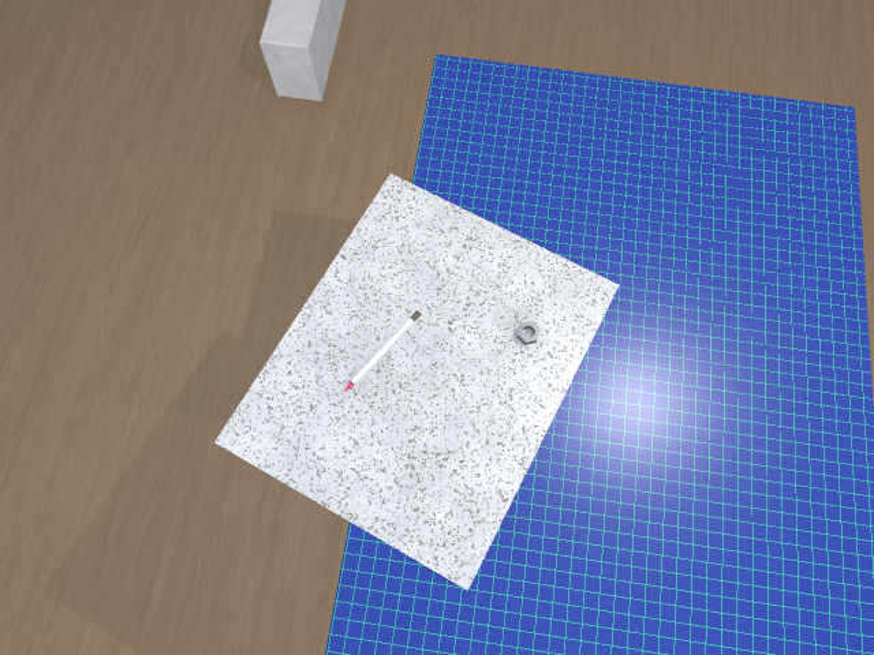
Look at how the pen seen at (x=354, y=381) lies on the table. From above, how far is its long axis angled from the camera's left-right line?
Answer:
49°.
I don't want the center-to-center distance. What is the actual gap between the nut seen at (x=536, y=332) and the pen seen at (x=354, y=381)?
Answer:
12.6 cm.
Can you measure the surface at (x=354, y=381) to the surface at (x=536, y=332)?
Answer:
23.7 cm.
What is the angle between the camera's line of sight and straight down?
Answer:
18°.
